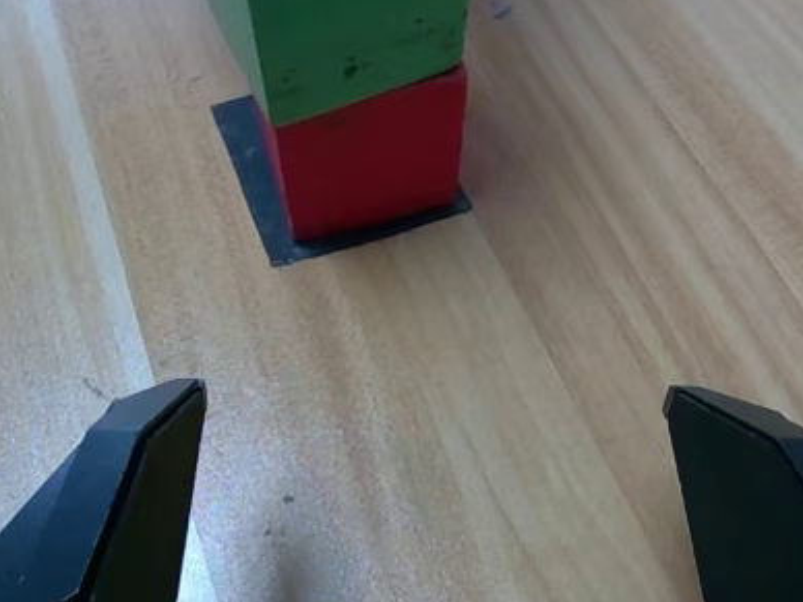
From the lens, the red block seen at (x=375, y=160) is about 18 cm away.
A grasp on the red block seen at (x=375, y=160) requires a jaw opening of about 4 cm.
